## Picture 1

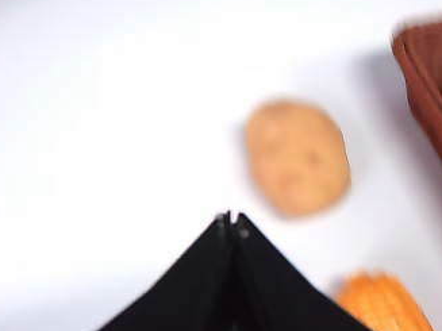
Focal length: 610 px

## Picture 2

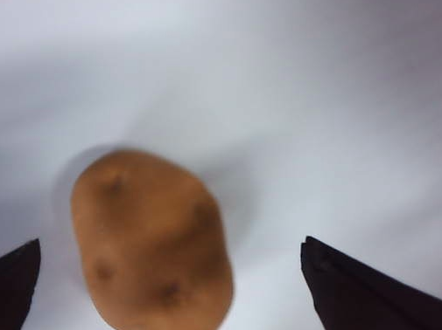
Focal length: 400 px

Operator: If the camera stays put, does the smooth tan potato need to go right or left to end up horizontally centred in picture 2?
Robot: right
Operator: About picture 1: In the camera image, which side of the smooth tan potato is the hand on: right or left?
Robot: left
